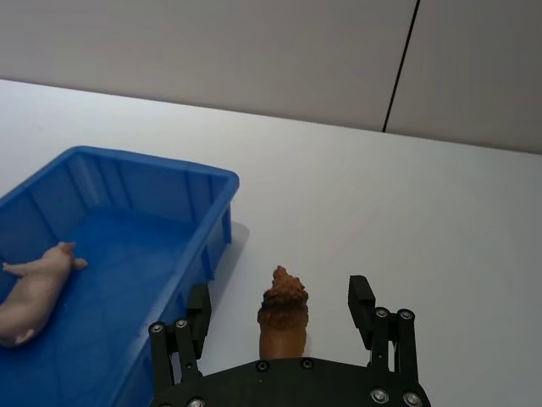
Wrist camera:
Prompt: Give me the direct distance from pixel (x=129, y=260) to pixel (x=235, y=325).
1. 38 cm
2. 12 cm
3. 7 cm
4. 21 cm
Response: 2. 12 cm

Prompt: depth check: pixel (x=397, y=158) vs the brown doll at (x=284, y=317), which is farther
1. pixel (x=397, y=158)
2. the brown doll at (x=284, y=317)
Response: 1. pixel (x=397, y=158)

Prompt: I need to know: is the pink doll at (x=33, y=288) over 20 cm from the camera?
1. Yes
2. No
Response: 1. Yes

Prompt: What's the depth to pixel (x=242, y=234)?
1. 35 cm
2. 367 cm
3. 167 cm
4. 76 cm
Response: 1. 35 cm

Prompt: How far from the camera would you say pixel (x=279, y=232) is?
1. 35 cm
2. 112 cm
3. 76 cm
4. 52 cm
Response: 1. 35 cm

